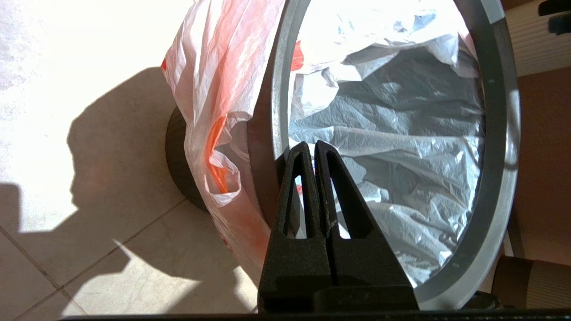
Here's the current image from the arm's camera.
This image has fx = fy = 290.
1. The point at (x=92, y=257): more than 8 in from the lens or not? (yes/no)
yes
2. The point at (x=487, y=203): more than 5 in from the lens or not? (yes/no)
yes
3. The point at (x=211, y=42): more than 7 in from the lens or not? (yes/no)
no
